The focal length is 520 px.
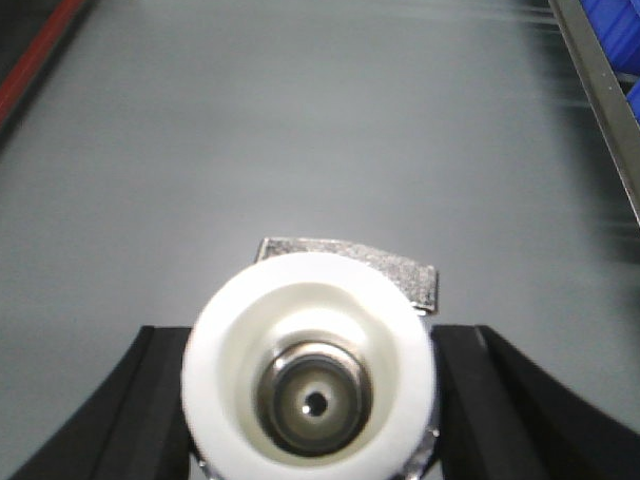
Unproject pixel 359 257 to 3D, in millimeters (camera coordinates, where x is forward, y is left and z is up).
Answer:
(282, -21, -10)

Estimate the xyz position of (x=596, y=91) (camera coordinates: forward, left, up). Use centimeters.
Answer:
(138.6, -72.9, 39.4)

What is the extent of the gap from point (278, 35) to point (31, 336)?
1.305 meters

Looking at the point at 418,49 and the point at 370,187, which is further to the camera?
the point at 418,49

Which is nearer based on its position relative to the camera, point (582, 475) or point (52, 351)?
point (582, 475)

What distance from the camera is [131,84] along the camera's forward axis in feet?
5.613

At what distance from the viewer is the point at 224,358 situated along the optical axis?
4.22 inches

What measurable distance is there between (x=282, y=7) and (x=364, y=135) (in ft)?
2.402

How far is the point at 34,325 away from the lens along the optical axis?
1.240 m

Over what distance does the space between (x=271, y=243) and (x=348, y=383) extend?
26.9 cm

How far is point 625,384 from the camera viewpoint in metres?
1.250

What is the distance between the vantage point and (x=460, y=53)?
6.265 feet

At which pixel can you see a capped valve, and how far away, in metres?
(310, 396), 0.119 metres

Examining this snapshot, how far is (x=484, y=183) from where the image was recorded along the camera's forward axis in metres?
1.568

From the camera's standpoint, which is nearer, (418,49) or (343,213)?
(343,213)

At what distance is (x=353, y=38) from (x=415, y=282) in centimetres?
183.4

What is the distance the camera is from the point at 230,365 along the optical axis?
10.8cm

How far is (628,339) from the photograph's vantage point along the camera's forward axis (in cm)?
131.4
